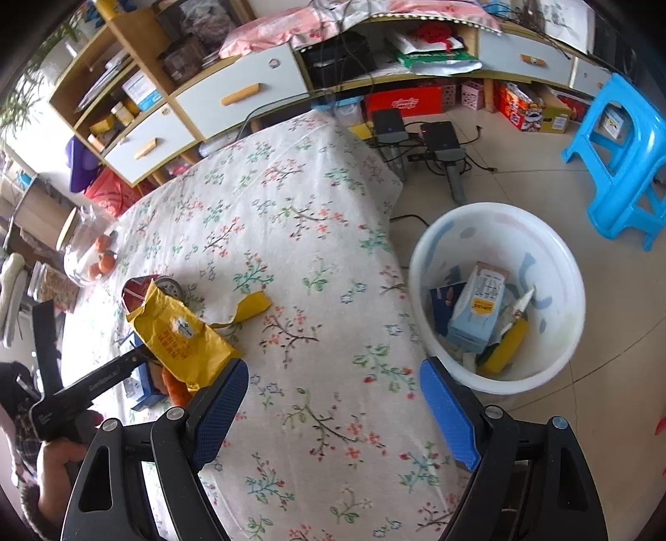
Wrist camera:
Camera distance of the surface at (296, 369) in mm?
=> 202
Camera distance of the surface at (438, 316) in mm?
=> 329
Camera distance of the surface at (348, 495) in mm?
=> 152
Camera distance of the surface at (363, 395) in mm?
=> 181
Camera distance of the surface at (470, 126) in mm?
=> 662
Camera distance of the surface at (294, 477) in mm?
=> 167
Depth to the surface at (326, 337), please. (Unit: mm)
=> 205
